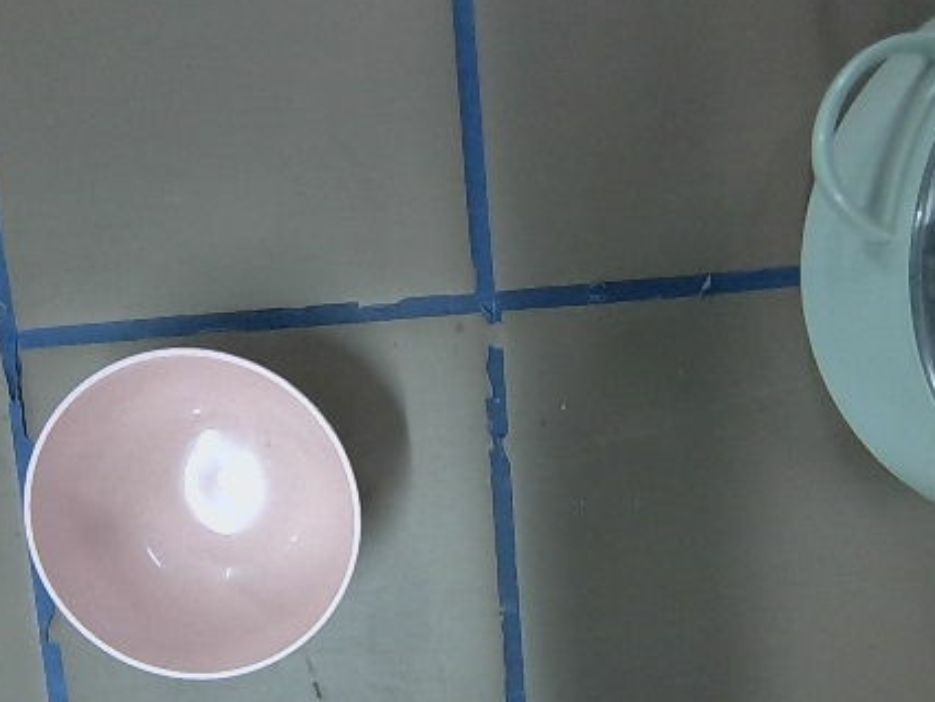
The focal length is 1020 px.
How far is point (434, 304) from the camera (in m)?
0.495
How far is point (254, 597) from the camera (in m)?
0.504
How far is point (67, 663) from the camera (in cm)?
53.7
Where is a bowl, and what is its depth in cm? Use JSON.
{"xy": [194, 516], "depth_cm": 51.2}
